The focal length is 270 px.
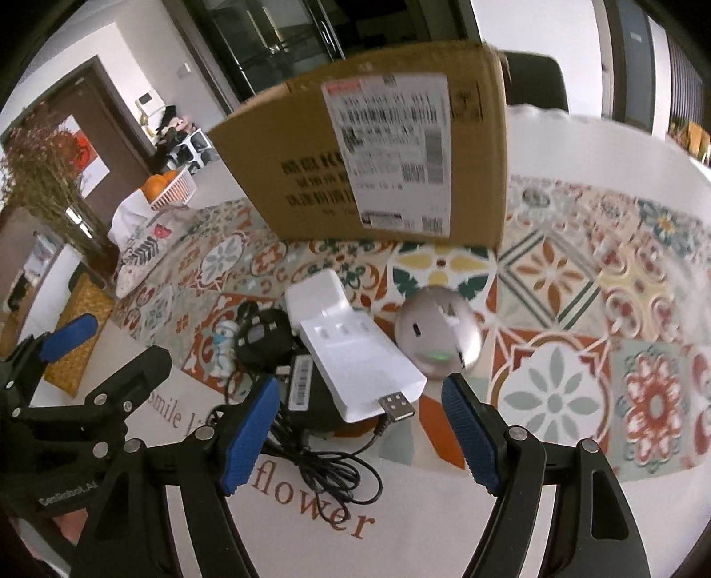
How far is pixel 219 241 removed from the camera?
1.167 feet

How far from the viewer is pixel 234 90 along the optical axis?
1.240 meters

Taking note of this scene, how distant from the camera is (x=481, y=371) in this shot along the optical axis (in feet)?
0.508

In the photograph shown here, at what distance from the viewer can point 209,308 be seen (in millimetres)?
277

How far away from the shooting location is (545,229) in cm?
19.5

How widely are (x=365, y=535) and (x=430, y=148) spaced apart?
0.235 metres

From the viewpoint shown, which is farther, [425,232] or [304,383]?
[425,232]

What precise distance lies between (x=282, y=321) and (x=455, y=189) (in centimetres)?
15.4

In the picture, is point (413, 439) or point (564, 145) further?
point (564, 145)

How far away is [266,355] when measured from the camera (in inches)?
7.20

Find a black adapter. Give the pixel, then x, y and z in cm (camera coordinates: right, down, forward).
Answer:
(311, 391), at (-2.7, 4.8, 14.9)

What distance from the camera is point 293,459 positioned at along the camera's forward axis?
13.7 cm

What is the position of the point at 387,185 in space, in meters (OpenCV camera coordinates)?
(0.020, -0.086, 0.181)

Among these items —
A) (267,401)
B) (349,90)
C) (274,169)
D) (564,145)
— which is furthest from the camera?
(564,145)

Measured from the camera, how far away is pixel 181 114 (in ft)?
4.412

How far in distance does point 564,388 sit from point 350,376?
131 millimetres

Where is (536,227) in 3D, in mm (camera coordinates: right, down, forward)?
(157, -70, 199)

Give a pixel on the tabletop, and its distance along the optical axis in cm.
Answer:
(422, 525), 11.5 cm

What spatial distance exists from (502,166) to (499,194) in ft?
0.073
